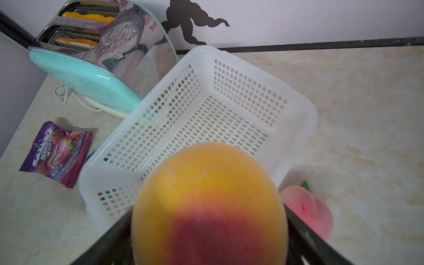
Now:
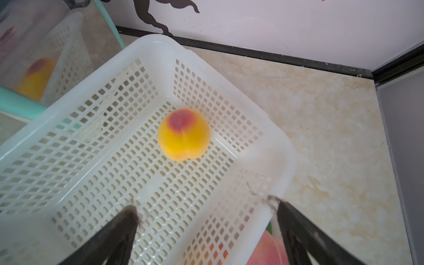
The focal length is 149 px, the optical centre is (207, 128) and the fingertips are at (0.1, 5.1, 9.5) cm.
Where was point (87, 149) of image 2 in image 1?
[157, 133]
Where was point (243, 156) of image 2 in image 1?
[274, 128]
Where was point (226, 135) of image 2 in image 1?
[259, 112]
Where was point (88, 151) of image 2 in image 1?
[157, 134]
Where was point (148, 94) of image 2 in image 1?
[196, 90]
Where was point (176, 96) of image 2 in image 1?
[216, 89]
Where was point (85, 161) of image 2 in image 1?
[155, 142]
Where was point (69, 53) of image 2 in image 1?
[150, 69]
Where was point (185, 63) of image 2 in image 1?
[221, 60]
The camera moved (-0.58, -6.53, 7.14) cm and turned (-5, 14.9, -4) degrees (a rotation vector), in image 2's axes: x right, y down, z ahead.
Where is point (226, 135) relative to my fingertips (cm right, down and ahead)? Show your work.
In image 1: (259, 112)
Lens distortion: small, but non-square pixels can throw off triangulation
Estimated depth ≈ 26.0 cm
Right of the camera = (x - centre x) × depth / focal length = (226 - 207) × 26.0 / 149 = 3.3 cm
Down from the camera = (y - centre y) × depth / focal length = (135 - 128) × 26.0 / 149 = 1.2 cm
From the fingertips = (right, down, depth) - fingertips = (3.3, 1.2, 26.0) - (0.1, 5.1, 9.5) = (3.2, -3.9, 16.5) cm
Between the fingers? no
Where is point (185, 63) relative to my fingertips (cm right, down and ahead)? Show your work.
In image 1: (221, 60)
Lens distortion: small, but non-square pixels can throw off triangulation
Estimated depth ≈ 21.5 cm
Right of the camera ≈ -3.1 cm
Down from the camera ≈ -8.7 cm
From the fingertips = (right, down, depth) - fingertips = (-3.1, -8.7, 21.5) - (0.1, 5.1, 9.5) = (-3.2, -13.8, 12.0) cm
Between the fingers? no
